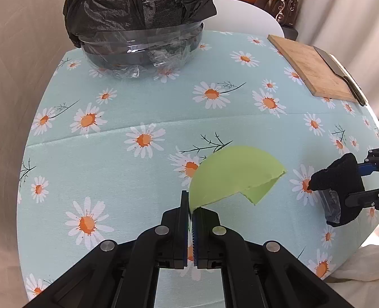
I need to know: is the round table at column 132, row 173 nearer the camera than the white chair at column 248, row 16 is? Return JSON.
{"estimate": true}
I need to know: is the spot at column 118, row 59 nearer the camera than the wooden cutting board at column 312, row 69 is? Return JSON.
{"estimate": true}
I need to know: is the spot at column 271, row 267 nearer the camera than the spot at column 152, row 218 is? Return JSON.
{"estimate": true}
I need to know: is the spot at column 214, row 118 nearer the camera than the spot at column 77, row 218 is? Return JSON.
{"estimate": false}
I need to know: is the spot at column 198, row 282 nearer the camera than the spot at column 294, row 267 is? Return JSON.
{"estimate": false}
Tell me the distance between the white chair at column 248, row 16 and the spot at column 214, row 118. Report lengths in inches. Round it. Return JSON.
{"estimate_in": 20}
